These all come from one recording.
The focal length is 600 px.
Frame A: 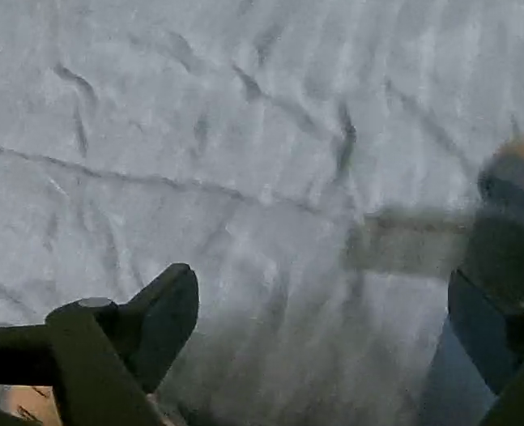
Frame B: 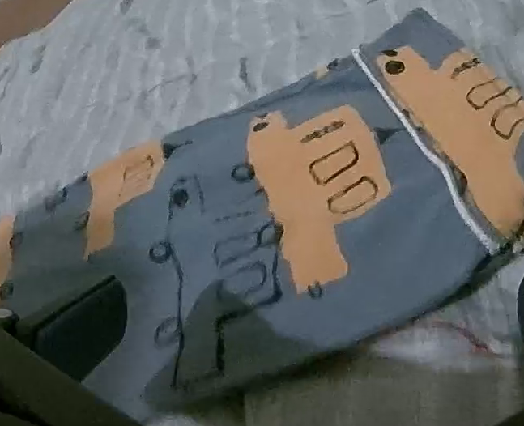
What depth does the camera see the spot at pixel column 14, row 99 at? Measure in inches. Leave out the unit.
19.3
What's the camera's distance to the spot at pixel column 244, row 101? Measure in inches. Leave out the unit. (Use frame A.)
10.9
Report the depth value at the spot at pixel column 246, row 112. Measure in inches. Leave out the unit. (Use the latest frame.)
10.0
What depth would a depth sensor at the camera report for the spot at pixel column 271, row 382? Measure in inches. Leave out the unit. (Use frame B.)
6.2
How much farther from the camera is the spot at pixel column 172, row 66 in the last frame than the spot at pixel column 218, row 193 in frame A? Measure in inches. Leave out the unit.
3.6
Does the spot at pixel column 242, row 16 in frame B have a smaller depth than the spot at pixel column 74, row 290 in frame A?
No.
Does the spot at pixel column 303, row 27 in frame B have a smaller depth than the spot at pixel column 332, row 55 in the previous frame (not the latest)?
No.
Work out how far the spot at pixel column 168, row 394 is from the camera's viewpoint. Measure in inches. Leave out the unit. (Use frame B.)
6.6
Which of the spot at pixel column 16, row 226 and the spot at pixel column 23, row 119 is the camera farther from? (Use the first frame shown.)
spot at pixel column 23, row 119
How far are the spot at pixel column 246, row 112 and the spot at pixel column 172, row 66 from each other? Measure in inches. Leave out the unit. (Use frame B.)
4.7
